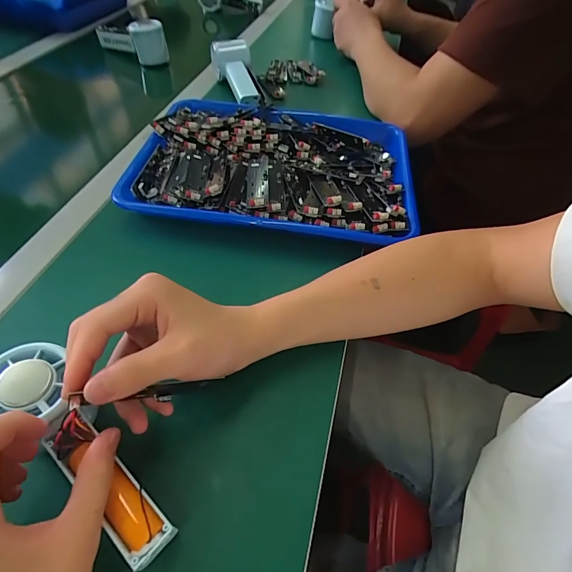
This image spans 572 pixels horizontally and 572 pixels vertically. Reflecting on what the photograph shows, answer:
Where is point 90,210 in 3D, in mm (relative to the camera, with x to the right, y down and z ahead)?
(-230, -89, 428)

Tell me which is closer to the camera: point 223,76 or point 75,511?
point 75,511

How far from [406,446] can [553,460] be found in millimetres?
197

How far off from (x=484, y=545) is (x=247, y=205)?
387mm

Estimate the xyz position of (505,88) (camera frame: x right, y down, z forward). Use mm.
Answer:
(278, -251, 461)

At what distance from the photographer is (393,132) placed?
0.505 meters

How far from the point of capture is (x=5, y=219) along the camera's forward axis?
0.967 m

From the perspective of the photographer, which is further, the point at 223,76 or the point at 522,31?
the point at 223,76

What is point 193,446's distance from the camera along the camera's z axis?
0.883ft

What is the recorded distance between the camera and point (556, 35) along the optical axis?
39.9cm

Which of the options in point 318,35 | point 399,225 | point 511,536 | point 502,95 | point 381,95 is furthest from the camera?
point 318,35

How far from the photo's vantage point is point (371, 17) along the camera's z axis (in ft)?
2.176

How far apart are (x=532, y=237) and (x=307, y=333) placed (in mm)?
206

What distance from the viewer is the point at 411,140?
1.761 ft

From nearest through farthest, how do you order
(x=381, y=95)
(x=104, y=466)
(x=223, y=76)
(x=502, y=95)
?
(x=104, y=466), (x=502, y=95), (x=381, y=95), (x=223, y=76)

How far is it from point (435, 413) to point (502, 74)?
1.388 feet

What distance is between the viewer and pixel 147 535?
0.204 meters

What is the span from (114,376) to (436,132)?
526 mm

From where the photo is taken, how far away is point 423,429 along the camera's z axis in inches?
17.55

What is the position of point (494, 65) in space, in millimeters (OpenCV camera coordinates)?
(251, -266, 437)

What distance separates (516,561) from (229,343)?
27.8 centimetres

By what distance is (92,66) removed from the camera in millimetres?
845

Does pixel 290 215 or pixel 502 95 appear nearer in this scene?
pixel 290 215
